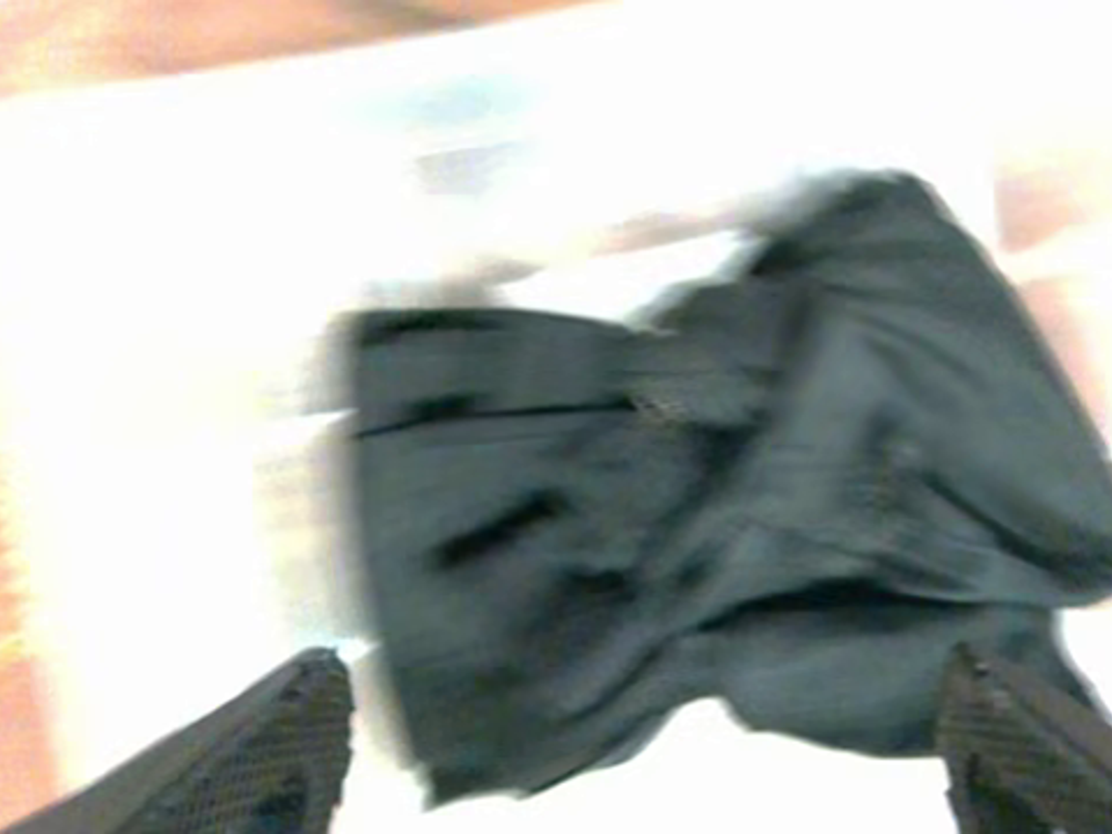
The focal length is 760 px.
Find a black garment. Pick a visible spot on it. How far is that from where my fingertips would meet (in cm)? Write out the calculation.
Where the fingertips would meet: pixel (621, 685), depth ≈ 9.5 cm
Black garment: pixel (770, 496), depth ≈ 28.6 cm
Ahead = object depth − fingertip depth = 28.6 − 9.5 = 19.1 cm
Right of the fingertips ≈ 5.5 cm
Down from the fingertips ≈ -0.4 cm
Straight-line distance = √(ahead² + right² + down²) = √(19.1² + 5.5² + (-0.4)²) = 19.9 cm
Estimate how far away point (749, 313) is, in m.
0.309
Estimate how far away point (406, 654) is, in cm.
30.2
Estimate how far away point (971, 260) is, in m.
0.317
